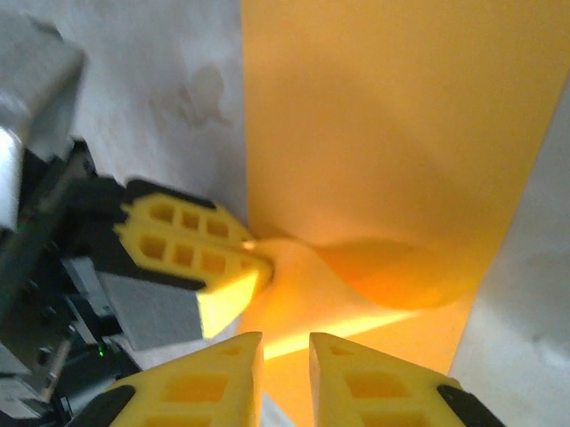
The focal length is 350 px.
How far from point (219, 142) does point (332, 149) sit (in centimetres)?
6.6

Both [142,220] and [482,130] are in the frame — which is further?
[142,220]

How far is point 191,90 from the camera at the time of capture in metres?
0.169

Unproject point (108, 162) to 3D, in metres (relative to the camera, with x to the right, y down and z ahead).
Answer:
(-0.143, -0.044, 0.281)

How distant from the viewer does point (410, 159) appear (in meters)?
0.101

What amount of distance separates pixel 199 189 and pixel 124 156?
0.099 meters

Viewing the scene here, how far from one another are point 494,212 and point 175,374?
0.275ft

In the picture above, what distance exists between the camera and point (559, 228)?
79mm

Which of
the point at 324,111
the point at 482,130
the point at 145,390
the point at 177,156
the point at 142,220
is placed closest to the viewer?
the point at 145,390

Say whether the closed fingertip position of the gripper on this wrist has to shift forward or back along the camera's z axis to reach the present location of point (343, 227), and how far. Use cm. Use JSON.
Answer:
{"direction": "forward", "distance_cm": 3.2}

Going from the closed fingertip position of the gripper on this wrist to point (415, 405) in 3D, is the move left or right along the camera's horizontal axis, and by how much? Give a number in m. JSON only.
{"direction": "right", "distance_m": 0.021}

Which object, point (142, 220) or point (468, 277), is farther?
point (142, 220)

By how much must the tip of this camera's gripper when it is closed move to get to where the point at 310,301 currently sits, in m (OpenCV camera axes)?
(0.010, -0.001, 0.050)

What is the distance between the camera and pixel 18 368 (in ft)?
0.357

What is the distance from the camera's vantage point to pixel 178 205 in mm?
151

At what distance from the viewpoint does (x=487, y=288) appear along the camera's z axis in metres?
0.095

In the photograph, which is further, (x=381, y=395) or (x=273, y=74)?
(x=273, y=74)

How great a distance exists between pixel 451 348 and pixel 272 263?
3.02 inches

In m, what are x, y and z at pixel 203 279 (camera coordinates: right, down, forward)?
(-0.031, 0.023, 0.132)

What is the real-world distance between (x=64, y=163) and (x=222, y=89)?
0.076m

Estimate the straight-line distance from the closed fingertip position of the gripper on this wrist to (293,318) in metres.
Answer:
0.057

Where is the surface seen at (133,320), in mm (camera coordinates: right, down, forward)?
(-59, 40, 135)

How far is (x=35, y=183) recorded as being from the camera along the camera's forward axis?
0.135 m

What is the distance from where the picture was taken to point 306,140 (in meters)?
0.126

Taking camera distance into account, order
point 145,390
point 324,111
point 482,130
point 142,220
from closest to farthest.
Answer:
1. point 145,390
2. point 482,130
3. point 324,111
4. point 142,220

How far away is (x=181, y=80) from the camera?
17.3cm
